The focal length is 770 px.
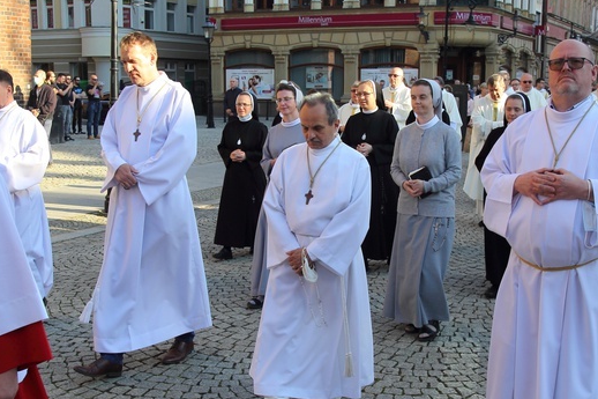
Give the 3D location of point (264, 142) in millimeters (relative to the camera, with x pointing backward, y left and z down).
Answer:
(-8771, 383, -637)

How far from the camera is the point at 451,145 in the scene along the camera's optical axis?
6489 mm

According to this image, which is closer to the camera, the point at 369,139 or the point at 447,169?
the point at 447,169

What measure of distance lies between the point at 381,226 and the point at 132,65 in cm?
400

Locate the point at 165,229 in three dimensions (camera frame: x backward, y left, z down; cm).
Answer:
(-556, 95, 22)

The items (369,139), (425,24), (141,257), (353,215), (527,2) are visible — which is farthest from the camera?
(527,2)

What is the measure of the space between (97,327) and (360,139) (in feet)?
13.4

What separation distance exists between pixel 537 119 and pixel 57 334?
165 inches

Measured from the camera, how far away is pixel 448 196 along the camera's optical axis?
6445 millimetres

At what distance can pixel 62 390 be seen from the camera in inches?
202

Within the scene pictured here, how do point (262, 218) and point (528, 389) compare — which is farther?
point (262, 218)

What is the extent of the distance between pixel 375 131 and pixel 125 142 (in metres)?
3.47

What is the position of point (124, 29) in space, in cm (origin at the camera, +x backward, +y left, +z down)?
(-4110, 917, -890)

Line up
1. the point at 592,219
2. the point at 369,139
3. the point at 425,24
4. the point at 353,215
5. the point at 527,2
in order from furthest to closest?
the point at 527,2
the point at 425,24
the point at 369,139
the point at 353,215
the point at 592,219

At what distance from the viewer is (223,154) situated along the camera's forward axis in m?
9.22

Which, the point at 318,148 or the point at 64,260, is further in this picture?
the point at 64,260

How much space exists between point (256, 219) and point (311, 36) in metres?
32.5

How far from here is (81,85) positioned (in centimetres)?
3816

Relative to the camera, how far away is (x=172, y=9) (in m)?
44.7

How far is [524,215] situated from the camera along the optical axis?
3827mm

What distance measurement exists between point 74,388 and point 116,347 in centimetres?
37

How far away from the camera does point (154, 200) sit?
544 cm

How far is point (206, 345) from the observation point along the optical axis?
604cm
